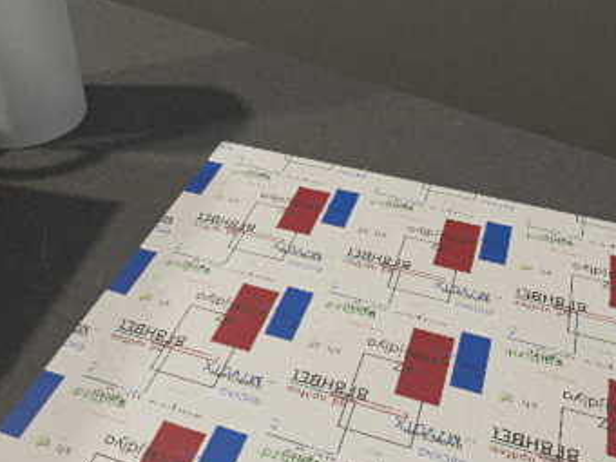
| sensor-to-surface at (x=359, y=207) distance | 33.1 centimetres |
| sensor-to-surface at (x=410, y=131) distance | 38.3 centimetres |
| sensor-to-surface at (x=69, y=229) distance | 31.4 centimetres |
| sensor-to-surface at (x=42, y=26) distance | 33.5 centimetres |
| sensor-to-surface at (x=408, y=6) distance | 70.9 centimetres |
